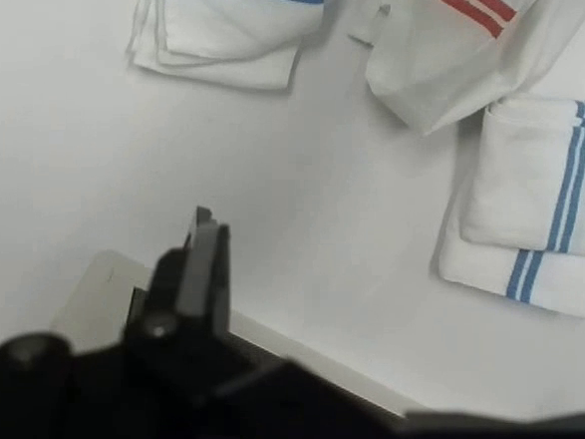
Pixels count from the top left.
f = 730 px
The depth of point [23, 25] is 64 cm.
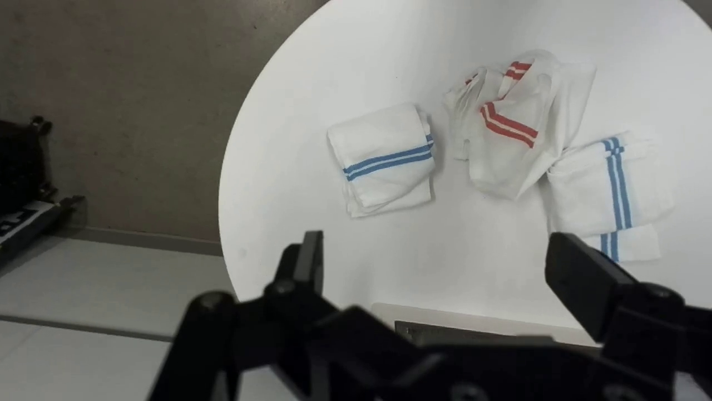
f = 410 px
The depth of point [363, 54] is 63 cm.
